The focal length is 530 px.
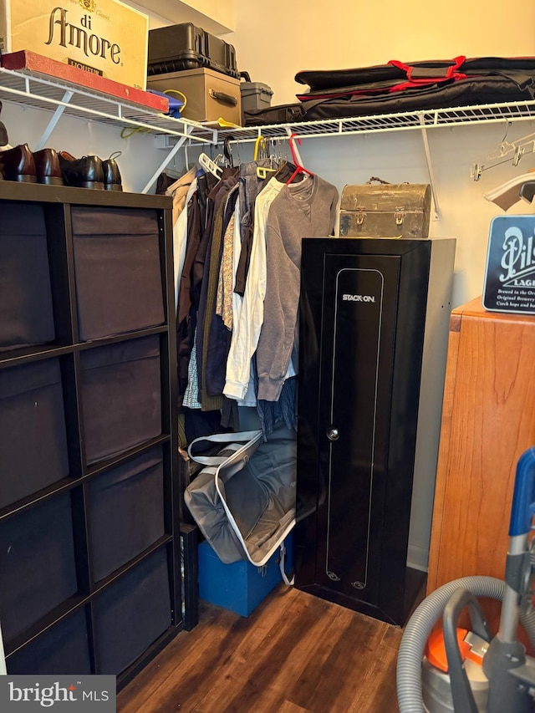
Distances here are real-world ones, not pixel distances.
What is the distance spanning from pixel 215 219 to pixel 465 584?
4.66 ft

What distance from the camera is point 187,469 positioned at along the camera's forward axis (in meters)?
2.00

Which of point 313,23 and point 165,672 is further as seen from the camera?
point 313,23

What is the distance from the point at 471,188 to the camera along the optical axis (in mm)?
2051

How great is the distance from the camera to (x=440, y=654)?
1074 millimetres

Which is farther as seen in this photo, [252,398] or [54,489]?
[252,398]

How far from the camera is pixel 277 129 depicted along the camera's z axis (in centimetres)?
211

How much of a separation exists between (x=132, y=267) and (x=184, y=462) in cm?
80

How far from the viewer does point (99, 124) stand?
6.52 feet

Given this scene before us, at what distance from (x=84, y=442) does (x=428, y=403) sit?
124cm

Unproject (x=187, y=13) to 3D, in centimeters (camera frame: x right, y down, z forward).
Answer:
(-33, -140, 217)

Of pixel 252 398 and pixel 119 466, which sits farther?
pixel 252 398

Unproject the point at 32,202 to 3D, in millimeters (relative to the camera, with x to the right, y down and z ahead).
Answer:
(-551, -360, 1246)

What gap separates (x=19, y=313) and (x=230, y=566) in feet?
4.01

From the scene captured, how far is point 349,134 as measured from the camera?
2.20m

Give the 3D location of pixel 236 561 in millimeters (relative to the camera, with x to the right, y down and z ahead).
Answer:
(-113, 741, 1927)

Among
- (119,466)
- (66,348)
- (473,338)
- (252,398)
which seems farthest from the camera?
(252,398)

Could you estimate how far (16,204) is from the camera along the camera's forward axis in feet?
4.03

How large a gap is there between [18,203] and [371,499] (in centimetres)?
145

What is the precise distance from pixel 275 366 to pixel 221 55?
1243mm

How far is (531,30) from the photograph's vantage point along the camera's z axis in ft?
6.06

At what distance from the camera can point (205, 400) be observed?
199cm

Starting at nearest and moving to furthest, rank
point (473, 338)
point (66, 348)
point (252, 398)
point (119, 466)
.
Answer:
point (473, 338) → point (66, 348) → point (119, 466) → point (252, 398)
